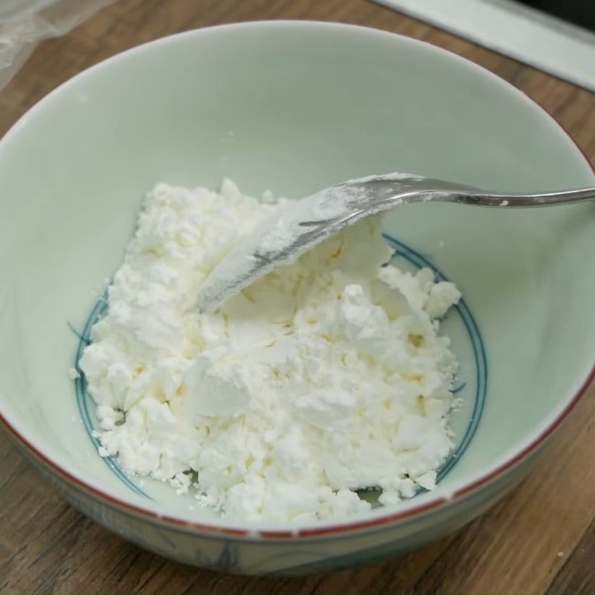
Q1. Would a 20 cm slot accommodate the clump of flour widthwise?
a: No
b: Yes
A1. b: Yes

